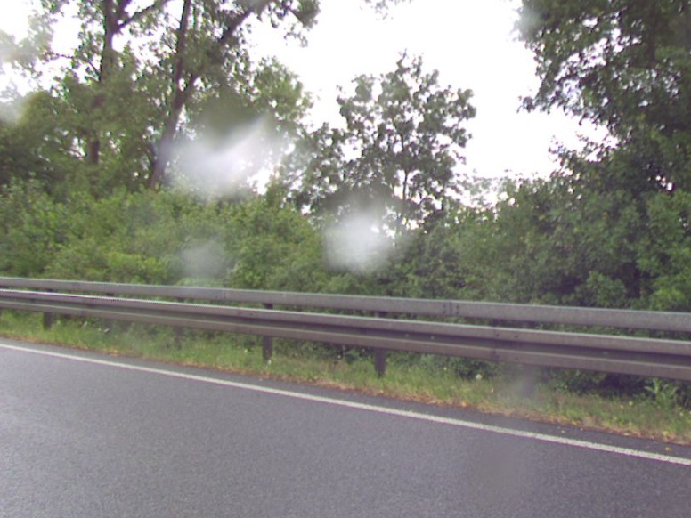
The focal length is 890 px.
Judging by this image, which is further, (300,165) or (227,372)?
(300,165)

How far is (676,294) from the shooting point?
850cm

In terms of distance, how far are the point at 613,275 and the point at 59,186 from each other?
30244 millimetres

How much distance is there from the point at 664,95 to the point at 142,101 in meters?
26.4

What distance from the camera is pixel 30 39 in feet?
113

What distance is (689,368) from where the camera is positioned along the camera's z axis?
6.69m

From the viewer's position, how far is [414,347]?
8.93 m

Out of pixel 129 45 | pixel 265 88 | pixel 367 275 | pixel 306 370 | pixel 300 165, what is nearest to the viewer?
pixel 306 370

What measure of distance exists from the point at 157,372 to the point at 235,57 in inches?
1103

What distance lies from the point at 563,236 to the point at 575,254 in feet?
4.61

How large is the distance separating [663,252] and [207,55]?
2924 centimetres

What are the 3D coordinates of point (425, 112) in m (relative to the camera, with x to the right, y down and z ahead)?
(4.19, -7.37, 45.67)

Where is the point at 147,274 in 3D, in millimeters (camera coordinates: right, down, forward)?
(-3588, 277, 16774)

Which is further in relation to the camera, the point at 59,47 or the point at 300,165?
the point at 300,165

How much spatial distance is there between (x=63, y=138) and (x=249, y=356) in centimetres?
2602

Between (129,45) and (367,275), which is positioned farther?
(129,45)

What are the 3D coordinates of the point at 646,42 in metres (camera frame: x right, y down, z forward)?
(3.63, -2.54, 10.32)

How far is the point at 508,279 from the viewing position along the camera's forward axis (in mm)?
11366

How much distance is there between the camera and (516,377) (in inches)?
395

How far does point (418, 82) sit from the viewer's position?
141 feet

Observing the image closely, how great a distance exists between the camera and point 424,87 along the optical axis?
4363 cm

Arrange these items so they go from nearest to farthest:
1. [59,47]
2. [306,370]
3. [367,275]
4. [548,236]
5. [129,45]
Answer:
[306,370] < [548,236] < [367,275] < [129,45] < [59,47]

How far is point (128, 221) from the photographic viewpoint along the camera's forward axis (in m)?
19.0
